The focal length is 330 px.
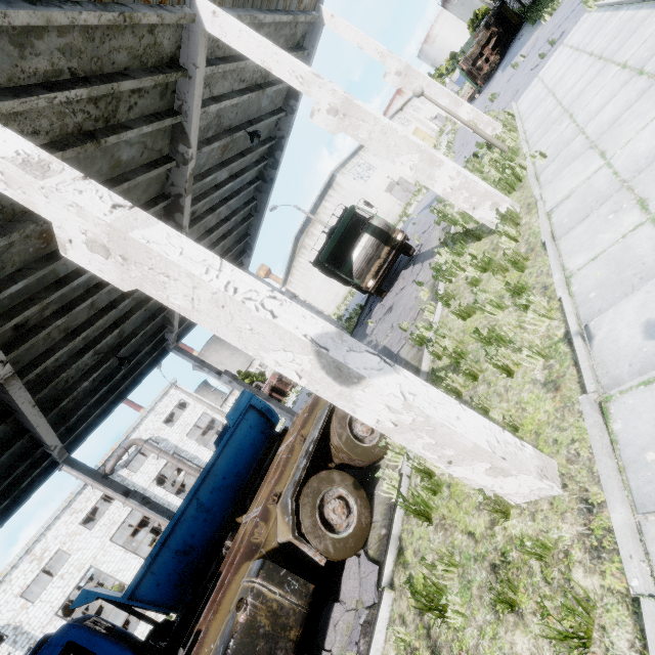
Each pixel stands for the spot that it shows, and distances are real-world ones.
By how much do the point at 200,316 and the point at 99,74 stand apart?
6.11m

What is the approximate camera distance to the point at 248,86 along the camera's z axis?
1054cm

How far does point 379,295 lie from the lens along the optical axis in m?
15.4

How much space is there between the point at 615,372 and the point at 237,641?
489 cm

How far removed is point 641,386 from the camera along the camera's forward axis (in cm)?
267

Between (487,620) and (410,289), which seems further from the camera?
(410,289)

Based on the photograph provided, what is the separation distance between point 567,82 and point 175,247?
37.3 ft

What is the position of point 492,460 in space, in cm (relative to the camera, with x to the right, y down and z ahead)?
(141, 113, 280)

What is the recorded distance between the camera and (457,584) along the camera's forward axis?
3205 millimetres

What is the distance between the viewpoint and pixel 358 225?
15.6 m

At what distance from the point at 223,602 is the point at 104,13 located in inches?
351

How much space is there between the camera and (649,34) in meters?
5.95

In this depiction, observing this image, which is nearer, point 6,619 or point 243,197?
point 243,197

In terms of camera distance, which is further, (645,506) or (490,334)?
(490,334)

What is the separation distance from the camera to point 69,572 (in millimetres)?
22875

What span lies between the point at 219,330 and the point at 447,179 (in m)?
6.22

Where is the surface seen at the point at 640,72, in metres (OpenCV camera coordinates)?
(5.25, -4.29, 5.50)

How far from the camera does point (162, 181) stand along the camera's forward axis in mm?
9508

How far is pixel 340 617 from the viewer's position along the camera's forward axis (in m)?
4.67

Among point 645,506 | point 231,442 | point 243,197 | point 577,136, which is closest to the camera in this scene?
point 645,506

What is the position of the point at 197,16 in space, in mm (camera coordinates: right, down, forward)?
(-2641, -6287, 6629)

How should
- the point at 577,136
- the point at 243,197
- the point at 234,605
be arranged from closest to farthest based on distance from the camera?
1. the point at 234,605
2. the point at 577,136
3. the point at 243,197

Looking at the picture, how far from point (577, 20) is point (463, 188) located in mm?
10643
